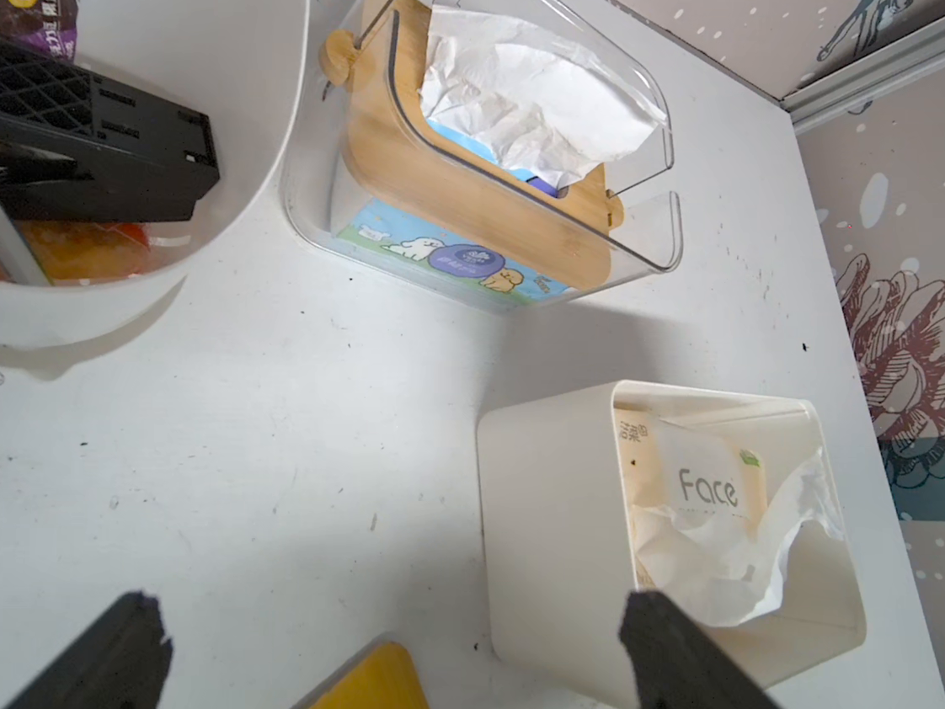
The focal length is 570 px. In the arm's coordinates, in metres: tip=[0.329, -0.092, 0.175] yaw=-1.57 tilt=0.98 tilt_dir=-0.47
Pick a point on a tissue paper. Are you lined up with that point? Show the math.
Tissue paper: at (521, 89)
Spot straight below the gripper: (163, 564)
Gap right in the image ≈ 0.105 m
Gap up in the image ≈ 0.188 m
Image right, in the arm's axes = (cos(yaw), sin(yaw)) = (cos(-1.57), sin(-1.57)) = (0.001, -1.000)
Image up, in the arm's axes = (-sin(yaw), cos(yaw)) = (1.000, 0.001)
Move = gap right · image right + gap up · image up = 0.105 · (0.001, -1.000) + 0.188 · (1.000, 0.001) = (0.188, -0.105) m
New position = tip + move = (0.329, -0.092) + (0.188, -0.105) = (0.517, -0.197) m
Distance to move = √(0.188² + (-0.105)²) = 0.215 m
Lined up (within 0.02 m)? 0.215 ≥ 0.02, so no
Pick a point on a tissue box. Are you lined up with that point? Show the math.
Tissue box: at (561, 567)
Spot straight below the gripper: (163, 564)
Gap right in the image ≈ 0.160 m
Gap up in the image ≈ -0.003 m
Image right, in the arm's axes = (cos(yaw), sin(yaw)) = (cos(-1.57), sin(-1.57)) = (0.001, -1.000)
Image up, in the arm's axes = (-sin(yaw), cos(yaw)) = (1.000, 0.001)
Move = gap right · image right + gap up · image up = 0.160 · (0.001, -1.000) + (-0.003) · (1.000, 0.001) = (-0.003, -0.160) m
New position = tip + move = (0.329, -0.092) + (-0.003, -0.160) = (0.326, -0.252) m
Distance to move = √((-0.003)² + (-0.160)²) = 0.160 m
Lined up (within 0.02 m)? 0.160 ≥ 0.02, so no
